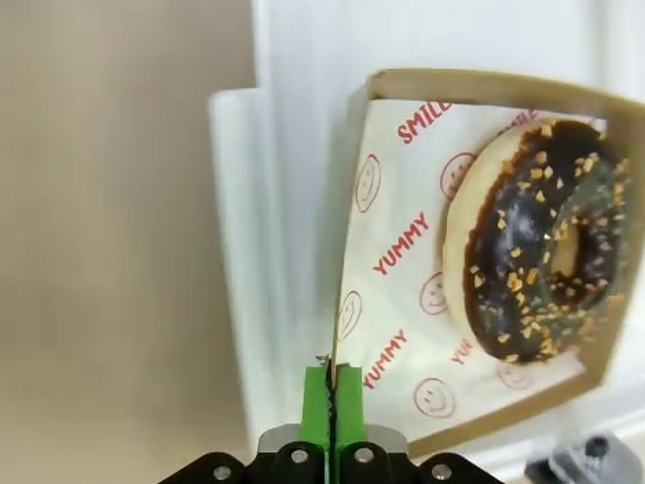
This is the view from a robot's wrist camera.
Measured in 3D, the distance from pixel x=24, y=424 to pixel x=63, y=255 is 0.090 m.
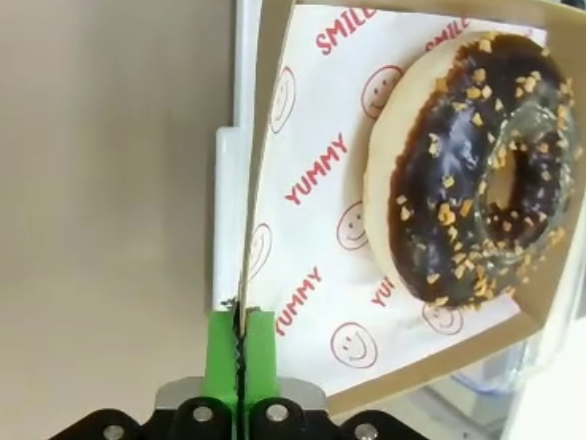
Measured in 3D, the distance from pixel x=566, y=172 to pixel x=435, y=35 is 0.063 m.
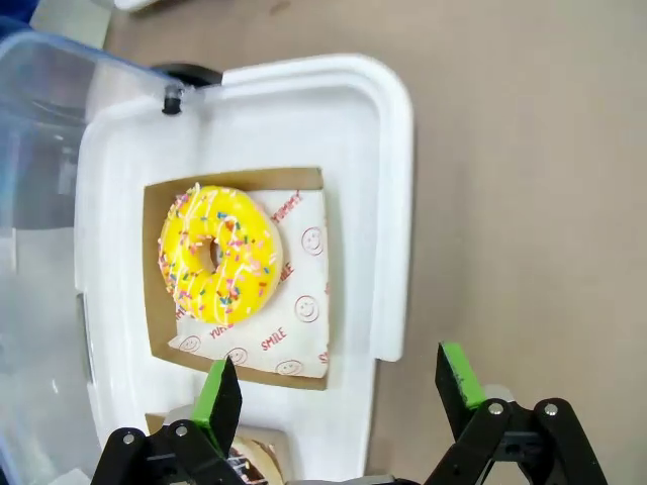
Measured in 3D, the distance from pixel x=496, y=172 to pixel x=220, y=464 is 0.202 m.
